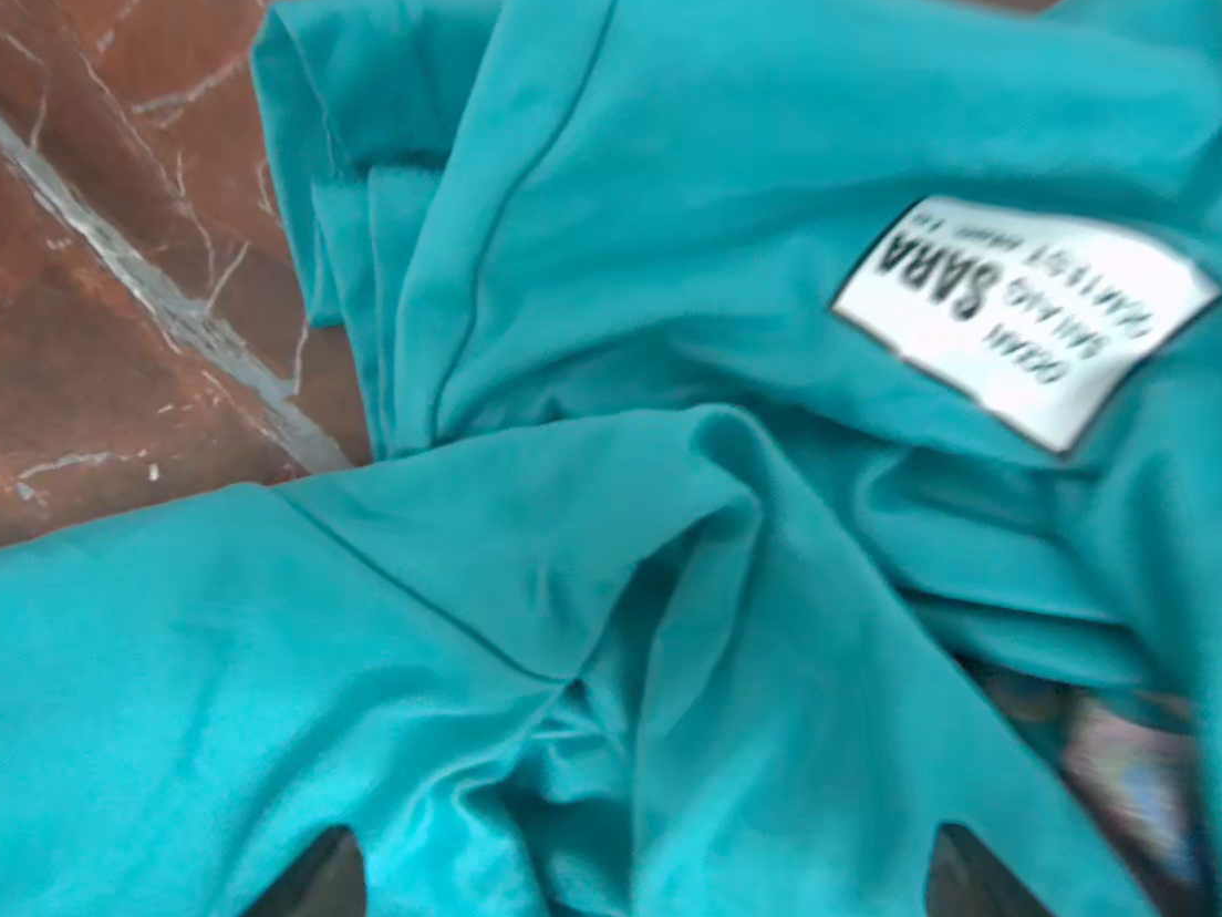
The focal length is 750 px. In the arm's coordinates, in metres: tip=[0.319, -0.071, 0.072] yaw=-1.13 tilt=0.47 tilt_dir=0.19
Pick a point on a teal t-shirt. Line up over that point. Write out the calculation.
Teal t-shirt: pixel (583, 649)
Going straight down, the gripper lands at: (610, 763)
Error right in the image ~ -0.005 m
Error up in the image ~ 0.019 m
Image right, in the arm's axes = (cos(yaw), sin(yaw)) = (cos(-1.13), sin(-1.13)) = (0.427, -0.904)
Image up, in the arm's axes = (-sin(yaw), cos(yaw)) = (0.904, 0.427)
Move = error right * image right + error up * image up = -0.005 * (0.427, -0.904) + 0.019 * (0.904, 0.427) = (0.015, 0.013) m
New position = tip + move = (0.319, -0.071) + (0.015, 0.013) = (0.334, -0.058) m
Distance to move = sqrt(0.015**2 + 0.013**2) = 0.01985 m
Lined up before moving (within 0.02 m)? 0.01985 < 0.02, so yes
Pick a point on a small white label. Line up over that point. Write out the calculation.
Small white label: pixel (1026, 307)
Going straight down, the gripper lands at: (610, 763)
Error right in the image ~ 0.063 m
Error up in the image ~ 0.070 m
Image right, in the arm's axes = (cos(yaw), sin(yaw)) = (cos(-1.13), sin(-1.13)) = (0.427, -0.904)
Image up, in the arm's axes = (-sin(yaw), cos(yaw)) = (0.904, 0.427)
Move = error right * image right + error up * image up = 0.063 * (0.427, -0.904) + 0.070 * (0.904, 0.427) = (0.090, -0.027) m
New position = tip + move = (0.319, -0.071) + (0.090, -0.027) = (0.409, -0.098) m
Distance to move = sqrt(0.090**2 + (-0.027)**2) = 0.094 m
Lined up before moving (within 0.02 m)? 0.094 >= 0.02, so no
